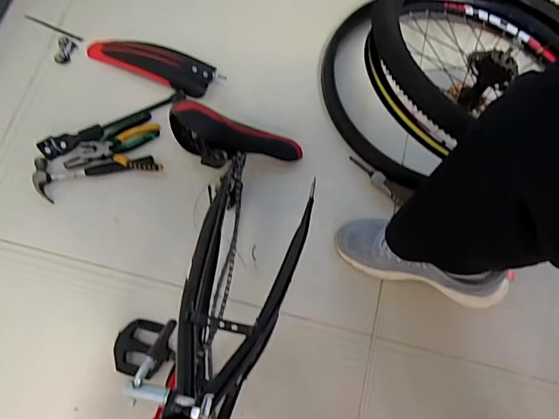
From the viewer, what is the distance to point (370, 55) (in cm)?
73.3

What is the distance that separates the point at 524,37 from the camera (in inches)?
35.97

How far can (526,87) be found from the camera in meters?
0.319

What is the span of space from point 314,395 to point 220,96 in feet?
1.977

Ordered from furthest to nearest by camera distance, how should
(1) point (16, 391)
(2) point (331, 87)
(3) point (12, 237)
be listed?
1. (2) point (331, 87)
2. (3) point (12, 237)
3. (1) point (16, 391)

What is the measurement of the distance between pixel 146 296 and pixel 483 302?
0.581m

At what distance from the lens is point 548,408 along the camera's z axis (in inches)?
27.43

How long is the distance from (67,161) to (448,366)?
0.792 meters

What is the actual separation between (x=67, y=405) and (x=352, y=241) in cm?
55.7

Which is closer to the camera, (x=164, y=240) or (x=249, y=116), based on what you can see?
(x=164, y=240)

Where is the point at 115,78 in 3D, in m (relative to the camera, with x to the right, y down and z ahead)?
(-0.341, -0.272, 0.872)

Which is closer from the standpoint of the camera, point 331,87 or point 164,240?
point 164,240

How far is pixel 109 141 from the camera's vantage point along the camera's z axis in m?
0.810

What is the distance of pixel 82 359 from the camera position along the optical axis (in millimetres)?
720

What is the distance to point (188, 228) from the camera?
0.772 metres

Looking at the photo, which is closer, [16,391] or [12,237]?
[16,391]

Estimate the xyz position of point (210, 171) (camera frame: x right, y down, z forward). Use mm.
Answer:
(-129, -70, 779)

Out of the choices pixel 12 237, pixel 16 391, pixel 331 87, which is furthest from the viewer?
pixel 331 87

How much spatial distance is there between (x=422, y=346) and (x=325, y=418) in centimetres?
20.8

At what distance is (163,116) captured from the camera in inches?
33.01

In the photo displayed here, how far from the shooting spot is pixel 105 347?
2.394 ft

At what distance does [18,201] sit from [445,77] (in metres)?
0.849

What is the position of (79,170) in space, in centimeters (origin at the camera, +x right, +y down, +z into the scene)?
(-38.0, -7.4, 79.4)
